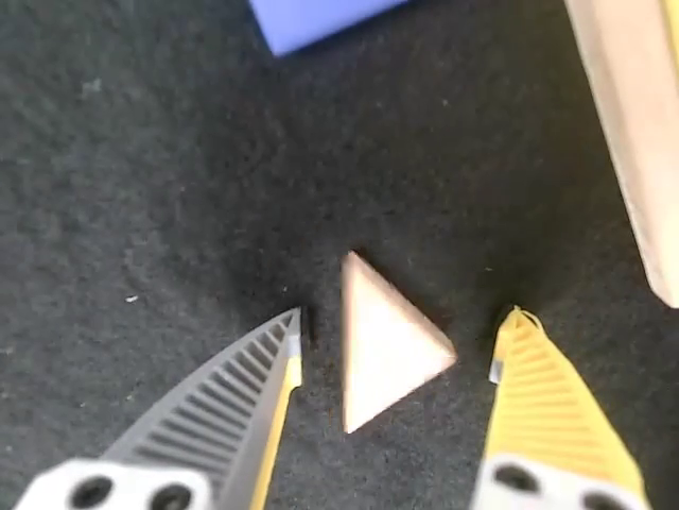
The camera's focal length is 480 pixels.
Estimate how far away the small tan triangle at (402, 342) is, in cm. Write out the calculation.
True span ≈ 2.6 cm
Opposite edges: (342, 342), (451, 342)
Apparent span = 451 − 342 = 109 px
Depth = focal length × true span ÷ apparent span = 480 × 2.6 ÷ 109 = 11.4 cm
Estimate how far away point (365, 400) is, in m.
0.117
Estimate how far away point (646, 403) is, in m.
0.132
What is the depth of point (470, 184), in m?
0.099
